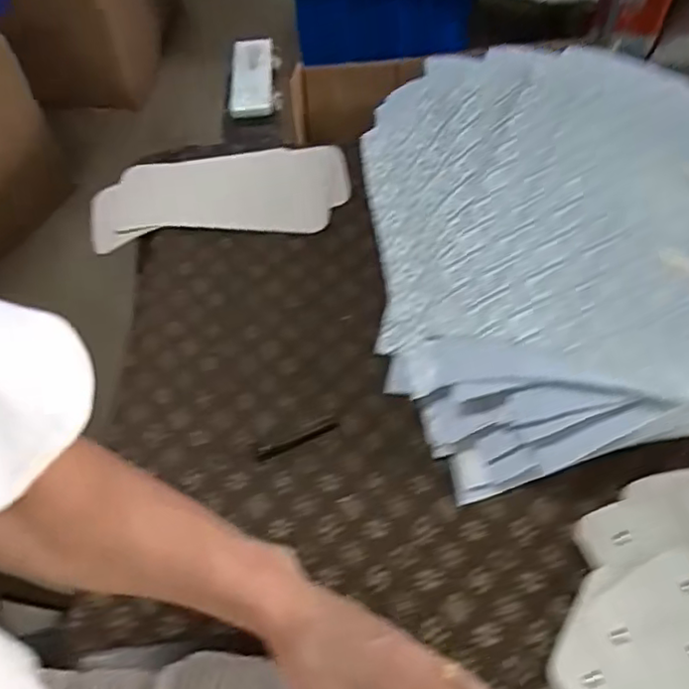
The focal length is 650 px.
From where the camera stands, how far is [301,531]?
0.633 meters

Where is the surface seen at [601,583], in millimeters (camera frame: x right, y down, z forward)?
(226, 211, 571)

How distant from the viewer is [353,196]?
88.4 centimetres

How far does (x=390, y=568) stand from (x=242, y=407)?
228 millimetres

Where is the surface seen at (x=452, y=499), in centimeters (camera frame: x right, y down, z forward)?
(10.7, 15.4, 64.1)

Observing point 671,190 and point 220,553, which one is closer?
point 220,553

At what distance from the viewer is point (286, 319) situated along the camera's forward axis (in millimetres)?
776

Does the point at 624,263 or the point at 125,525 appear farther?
the point at 624,263

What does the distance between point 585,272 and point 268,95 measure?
66.9cm

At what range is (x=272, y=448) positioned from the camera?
0.678 meters

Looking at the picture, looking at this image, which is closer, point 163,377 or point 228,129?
point 163,377

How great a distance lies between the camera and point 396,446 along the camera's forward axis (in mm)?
677

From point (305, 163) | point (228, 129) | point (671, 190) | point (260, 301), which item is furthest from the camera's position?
point (228, 129)

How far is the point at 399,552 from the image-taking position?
614 mm

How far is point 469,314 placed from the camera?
2.070 feet

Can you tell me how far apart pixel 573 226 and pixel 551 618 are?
1.236 feet

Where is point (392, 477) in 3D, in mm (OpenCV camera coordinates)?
(49, 135, 659)

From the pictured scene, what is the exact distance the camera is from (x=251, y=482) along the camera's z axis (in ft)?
2.182

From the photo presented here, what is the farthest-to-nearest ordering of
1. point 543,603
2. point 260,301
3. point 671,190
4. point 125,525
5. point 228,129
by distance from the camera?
1. point 228,129
2. point 260,301
3. point 671,190
4. point 543,603
5. point 125,525

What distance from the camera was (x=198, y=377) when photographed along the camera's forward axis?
73.4cm

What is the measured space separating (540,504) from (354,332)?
28.0cm

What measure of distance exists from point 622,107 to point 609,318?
0.313 metres

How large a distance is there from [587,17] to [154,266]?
157.1cm
